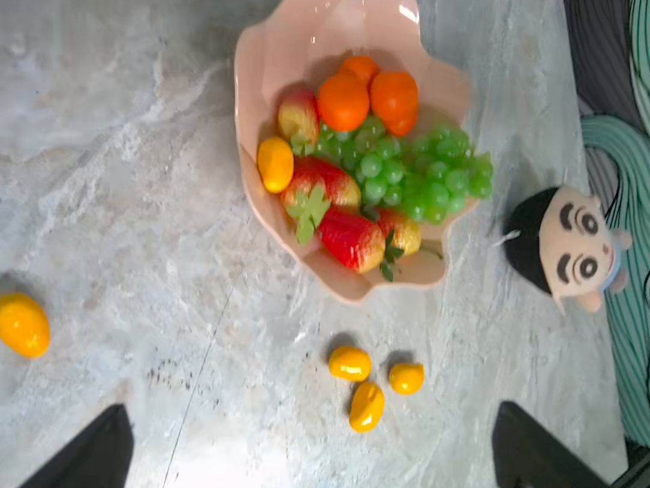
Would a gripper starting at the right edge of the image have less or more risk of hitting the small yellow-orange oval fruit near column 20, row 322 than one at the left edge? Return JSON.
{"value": "less"}

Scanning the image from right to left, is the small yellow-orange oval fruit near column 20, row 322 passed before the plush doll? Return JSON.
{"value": "no"}

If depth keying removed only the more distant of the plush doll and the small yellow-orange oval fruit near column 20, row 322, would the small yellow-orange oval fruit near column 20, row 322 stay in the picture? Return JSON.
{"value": "yes"}

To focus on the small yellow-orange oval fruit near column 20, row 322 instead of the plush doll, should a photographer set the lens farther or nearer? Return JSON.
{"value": "nearer"}

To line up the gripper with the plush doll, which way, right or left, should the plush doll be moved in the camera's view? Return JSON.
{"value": "left"}

